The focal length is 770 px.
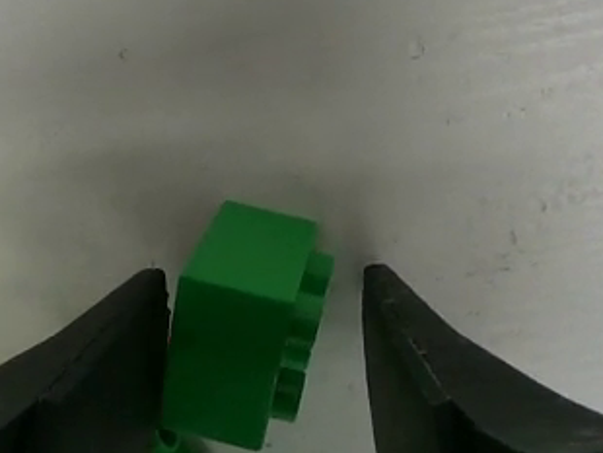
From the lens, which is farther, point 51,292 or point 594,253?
point 51,292

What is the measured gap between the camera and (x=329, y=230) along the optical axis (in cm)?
15.1

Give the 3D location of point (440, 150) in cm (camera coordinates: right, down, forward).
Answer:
(2.5, -1.4, 14.1)

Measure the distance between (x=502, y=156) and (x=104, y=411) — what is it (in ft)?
0.269

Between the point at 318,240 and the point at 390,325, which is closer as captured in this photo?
the point at 390,325

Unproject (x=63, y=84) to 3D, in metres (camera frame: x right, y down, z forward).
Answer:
(-0.046, -0.027, 0.146)

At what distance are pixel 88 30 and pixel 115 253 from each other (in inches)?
1.83

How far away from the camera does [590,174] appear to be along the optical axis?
13.9 cm

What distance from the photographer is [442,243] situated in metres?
0.149

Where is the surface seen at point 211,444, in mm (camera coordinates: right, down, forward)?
(-21, 50, 179)

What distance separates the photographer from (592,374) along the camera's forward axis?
6.15 inches

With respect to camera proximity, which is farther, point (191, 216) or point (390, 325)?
point (191, 216)

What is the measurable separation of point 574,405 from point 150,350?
75 millimetres

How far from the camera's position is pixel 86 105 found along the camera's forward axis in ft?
0.484

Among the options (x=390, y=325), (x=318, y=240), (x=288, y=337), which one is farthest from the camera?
(x=318, y=240)

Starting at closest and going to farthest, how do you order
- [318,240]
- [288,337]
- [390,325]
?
[390,325], [288,337], [318,240]

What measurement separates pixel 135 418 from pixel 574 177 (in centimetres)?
8.7

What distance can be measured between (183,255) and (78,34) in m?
0.048

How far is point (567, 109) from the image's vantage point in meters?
0.135

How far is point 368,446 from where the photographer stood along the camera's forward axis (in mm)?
172

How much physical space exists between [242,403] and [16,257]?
0.210ft

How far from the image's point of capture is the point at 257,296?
0.127 m

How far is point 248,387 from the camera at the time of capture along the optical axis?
0.436ft
